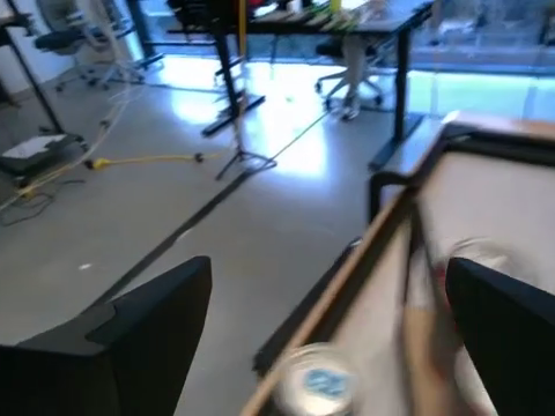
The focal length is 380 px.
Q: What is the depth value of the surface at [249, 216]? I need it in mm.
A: Its depth is about 2028 millimeters.
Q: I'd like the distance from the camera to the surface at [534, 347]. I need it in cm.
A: Its depth is about 7 centimeters.
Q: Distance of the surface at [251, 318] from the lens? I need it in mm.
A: Estimated at 1499 millimeters.
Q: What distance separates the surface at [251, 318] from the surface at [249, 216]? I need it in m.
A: Approximately 0.66 meters.
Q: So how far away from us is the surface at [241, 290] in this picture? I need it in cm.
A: Roughly 162 centimeters.
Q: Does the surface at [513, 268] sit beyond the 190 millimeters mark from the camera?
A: Yep.
